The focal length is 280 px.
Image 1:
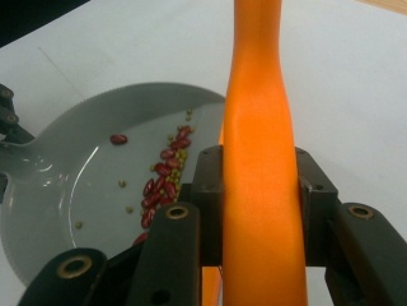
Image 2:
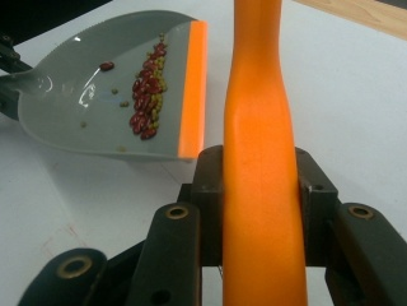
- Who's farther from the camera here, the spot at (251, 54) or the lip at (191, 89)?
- the lip at (191, 89)
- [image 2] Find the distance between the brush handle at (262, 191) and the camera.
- 8.0 cm
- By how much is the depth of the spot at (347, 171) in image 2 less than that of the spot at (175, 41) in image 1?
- 10.4 cm
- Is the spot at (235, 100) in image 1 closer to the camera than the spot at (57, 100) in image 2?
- yes
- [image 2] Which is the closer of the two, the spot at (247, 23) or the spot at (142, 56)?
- the spot at (247, 23)
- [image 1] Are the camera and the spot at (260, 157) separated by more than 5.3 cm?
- yes
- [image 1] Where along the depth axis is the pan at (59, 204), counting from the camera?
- 22.1 cm
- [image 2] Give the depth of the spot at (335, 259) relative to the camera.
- 7.0 cm
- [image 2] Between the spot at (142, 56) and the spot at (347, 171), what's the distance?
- 22.3 cm
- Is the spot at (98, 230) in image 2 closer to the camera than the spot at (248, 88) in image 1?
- no
